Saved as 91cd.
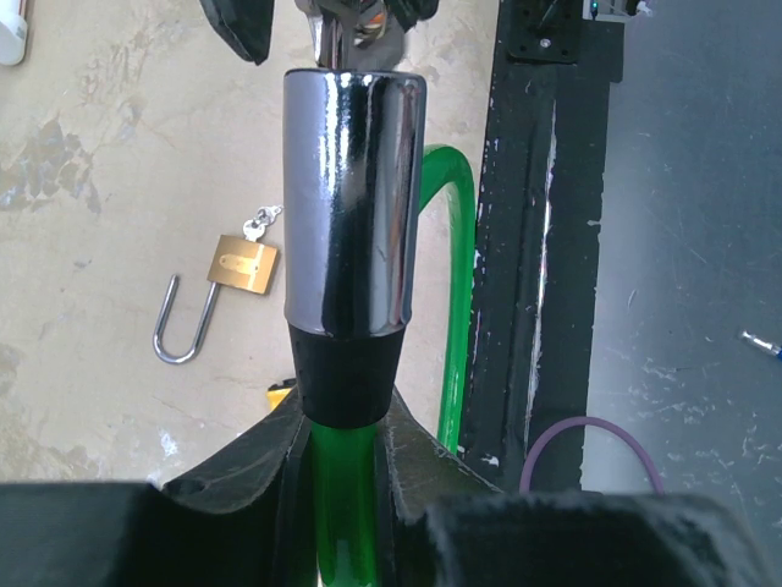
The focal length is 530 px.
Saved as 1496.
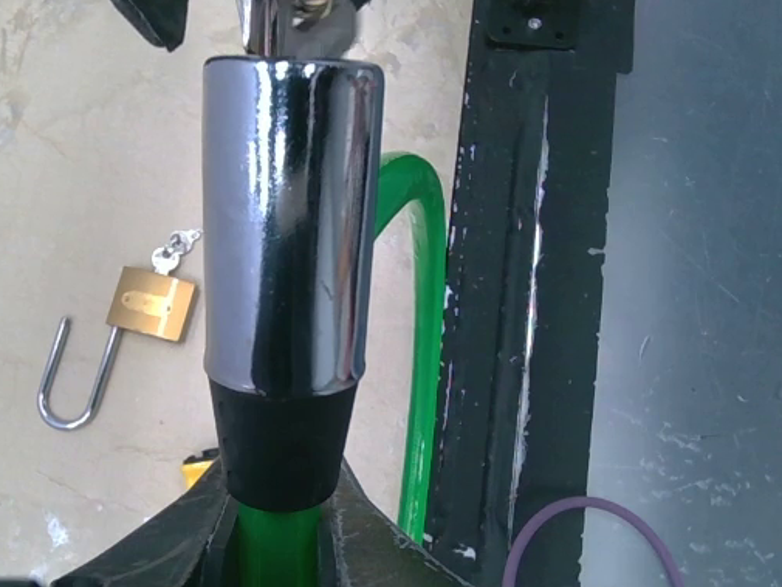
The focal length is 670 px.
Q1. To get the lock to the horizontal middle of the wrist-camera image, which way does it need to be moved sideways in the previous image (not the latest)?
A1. Right

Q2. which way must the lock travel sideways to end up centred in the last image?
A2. Right

